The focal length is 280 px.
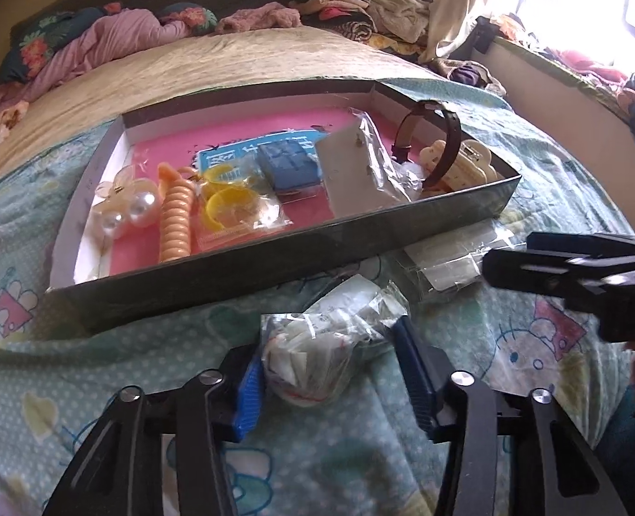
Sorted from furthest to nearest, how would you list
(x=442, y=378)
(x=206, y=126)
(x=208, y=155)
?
(x=206, y=126) > (x=208, y=155) > (x=442, y=378)

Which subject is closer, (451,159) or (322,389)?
(322,389)

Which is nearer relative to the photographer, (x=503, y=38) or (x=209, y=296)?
(x=209, y=296)

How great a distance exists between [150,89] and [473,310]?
56.2 centimetres

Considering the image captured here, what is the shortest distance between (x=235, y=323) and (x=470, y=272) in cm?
12.6

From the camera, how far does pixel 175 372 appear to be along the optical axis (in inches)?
4.17

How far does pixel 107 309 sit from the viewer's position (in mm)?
98

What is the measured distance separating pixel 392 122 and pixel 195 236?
250 millimetres

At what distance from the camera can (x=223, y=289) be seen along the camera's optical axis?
0.121 meters

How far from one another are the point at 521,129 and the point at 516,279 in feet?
1.455

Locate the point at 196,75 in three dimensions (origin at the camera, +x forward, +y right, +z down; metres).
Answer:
(0.418, -0.234, -0.341)

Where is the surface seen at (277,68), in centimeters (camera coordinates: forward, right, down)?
(45.6, -8.2, -36.3)

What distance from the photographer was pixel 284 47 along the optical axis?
0.641 m

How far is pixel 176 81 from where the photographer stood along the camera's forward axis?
39.3 cm

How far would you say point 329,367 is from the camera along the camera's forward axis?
0.322 ft

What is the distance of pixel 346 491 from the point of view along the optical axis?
0.275 ft

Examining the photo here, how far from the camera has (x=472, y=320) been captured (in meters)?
0.140

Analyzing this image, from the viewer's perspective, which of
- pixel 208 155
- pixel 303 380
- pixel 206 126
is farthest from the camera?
pixel 206 126

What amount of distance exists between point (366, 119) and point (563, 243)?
162mm

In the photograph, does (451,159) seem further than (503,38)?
No

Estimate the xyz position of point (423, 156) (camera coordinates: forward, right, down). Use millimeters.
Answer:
(216, 89, -86)

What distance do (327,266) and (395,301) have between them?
0.041 metres

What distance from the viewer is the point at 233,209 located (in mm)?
152
